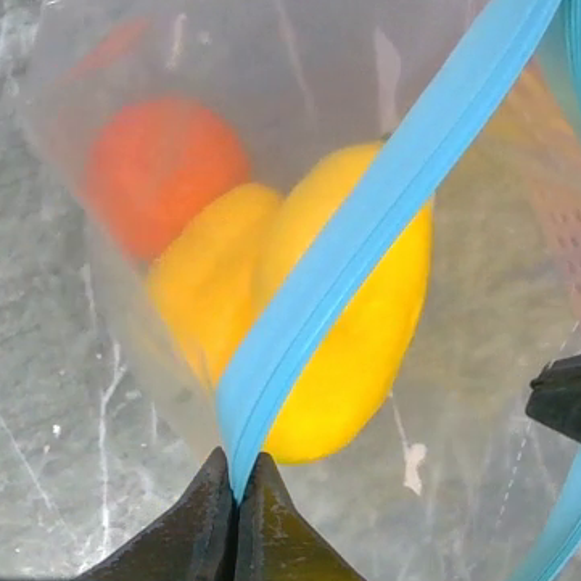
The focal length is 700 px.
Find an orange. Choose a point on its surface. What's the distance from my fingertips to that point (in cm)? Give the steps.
Where the fingertips would meet: at (246, 462), depth ≈ 14.9 cm
Orange: at (164, 155), depth ≈ 37.5 cm
Ahead = object depth - fingertip depth = 37.5 - 14.9 = 22.6 cm
Right of the fingertips ≈ -5.3 cm
Down from the fingertips ≈ -13.9 cm
Distance = √(ahead² + right² + down²) = √(22.6² + (-5.3)² + (-13.9)²) = 27.1 cm
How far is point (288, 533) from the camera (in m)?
0.10
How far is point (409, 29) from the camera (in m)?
0.39
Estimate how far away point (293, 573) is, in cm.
8.2
